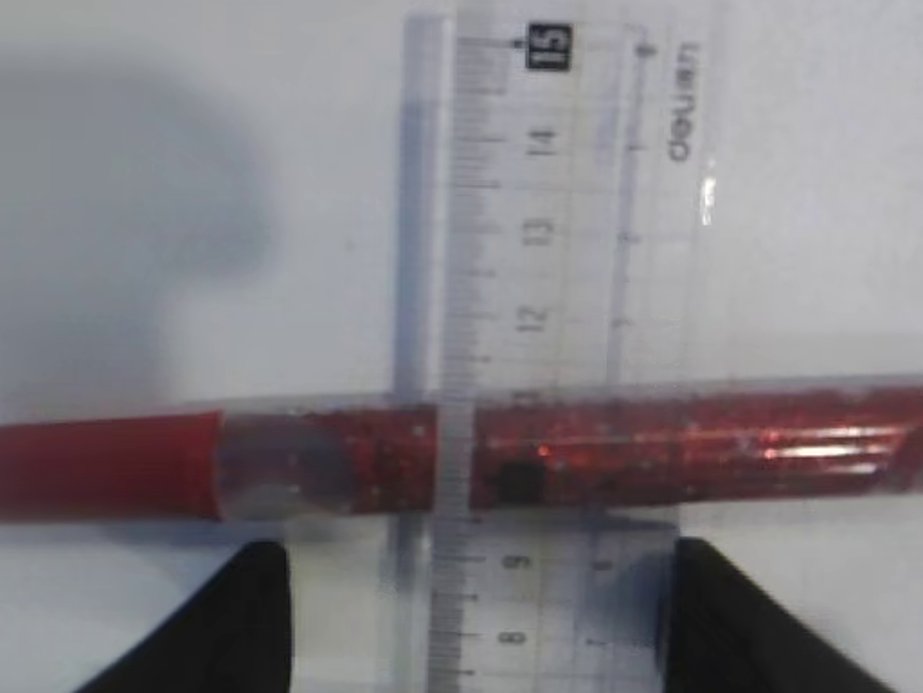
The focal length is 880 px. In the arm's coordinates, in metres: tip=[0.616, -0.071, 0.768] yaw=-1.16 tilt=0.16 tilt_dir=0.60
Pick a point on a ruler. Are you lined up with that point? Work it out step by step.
Ruler: pixel (578, 182)
Going straight down, the gripper lands at: (475, 600)
Error right in the image ≈ 0.013 m
Error up in the image ≈ 0.055 m
Image right, in the arm's axes = (cos(yaw), sin(yaw)) = (cos(-1.16), sin(-1.16)) = (0.399, -0.917)
Image up, in the arm's axes = (-sin(yaw), cos(yaw)) = (0.917, 0.399)
Move = error right · image right + error up · image up = 0.013 · (0.399, -0.917) + 0.055 · (0.917, 0.399) = (0.056, 0.010) m
New position = tip + move = (0.616, -0.071) + (0.056, 0.010) = (0.672, -0.061) m
Length of the move = √(0.056² + 0.010²) = 0.057 m
Lined up (within 0.02 m)? 0.057 ≥ 0.02, so no
